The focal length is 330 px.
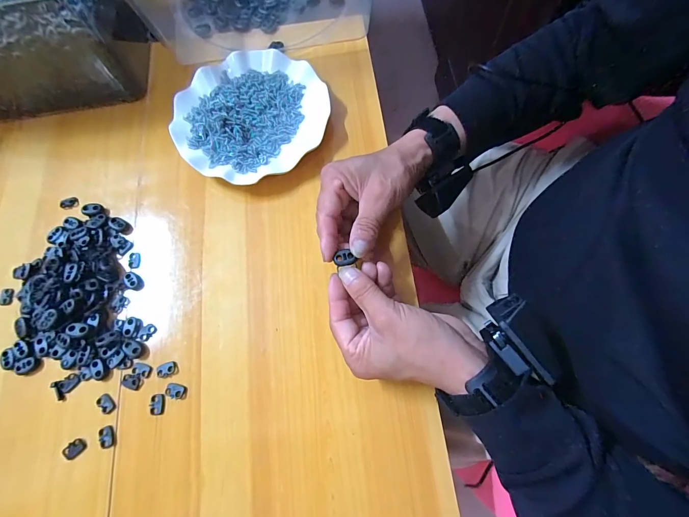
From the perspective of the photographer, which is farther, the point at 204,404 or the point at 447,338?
the point at 204,404

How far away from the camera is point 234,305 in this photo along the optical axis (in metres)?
0.34

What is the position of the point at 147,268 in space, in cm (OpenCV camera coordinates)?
(-21.2, 1.1, 35.6)

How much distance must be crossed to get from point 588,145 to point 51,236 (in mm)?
644

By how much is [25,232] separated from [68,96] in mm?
174

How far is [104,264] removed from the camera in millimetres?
350

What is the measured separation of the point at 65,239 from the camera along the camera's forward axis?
364 mm

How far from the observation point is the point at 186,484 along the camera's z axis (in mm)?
289

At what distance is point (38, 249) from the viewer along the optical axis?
370 millimetres

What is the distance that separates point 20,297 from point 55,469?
17.8 centimetres

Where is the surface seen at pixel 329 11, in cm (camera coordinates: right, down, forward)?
(-2.1, -35.3, 47.4)

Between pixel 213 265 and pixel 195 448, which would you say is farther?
pixel 213 265

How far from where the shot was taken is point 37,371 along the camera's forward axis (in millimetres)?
327

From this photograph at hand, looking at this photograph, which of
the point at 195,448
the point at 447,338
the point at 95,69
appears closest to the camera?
the point at 447,338

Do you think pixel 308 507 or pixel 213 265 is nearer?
pixel 308 507

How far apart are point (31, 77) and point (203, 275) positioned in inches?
11.80

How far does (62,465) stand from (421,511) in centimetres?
32.2

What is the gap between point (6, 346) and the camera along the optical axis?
0.34 m

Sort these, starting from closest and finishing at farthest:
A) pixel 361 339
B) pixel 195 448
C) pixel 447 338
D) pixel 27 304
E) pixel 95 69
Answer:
pixel 447 338 → pixel 361 339 → pixel 195 448 → pixel 27 304 → pixel 95 69

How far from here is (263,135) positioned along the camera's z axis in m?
0.39

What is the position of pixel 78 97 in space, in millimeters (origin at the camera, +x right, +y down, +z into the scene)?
(-333, -202, 414)

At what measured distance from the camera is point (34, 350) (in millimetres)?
331

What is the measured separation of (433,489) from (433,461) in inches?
0.82
